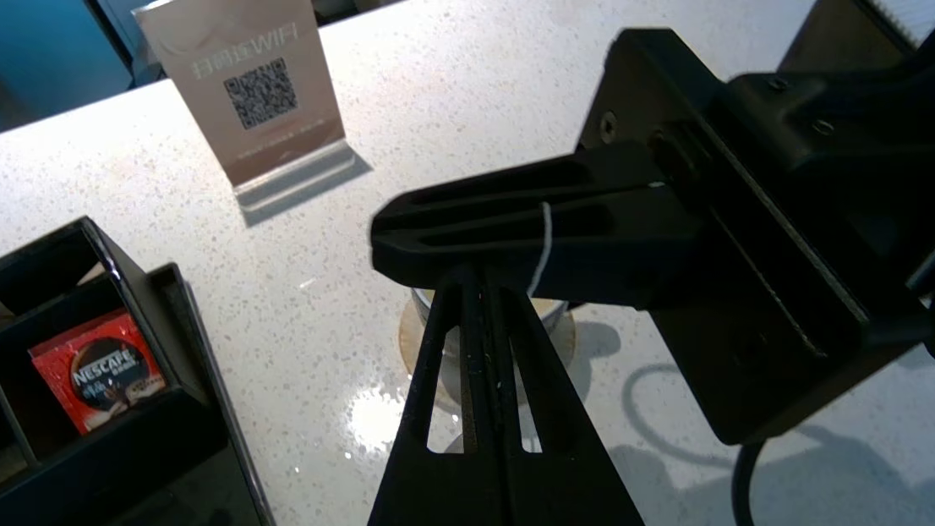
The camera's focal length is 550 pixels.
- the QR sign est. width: 44 millimeters
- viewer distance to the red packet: 328 millimeters
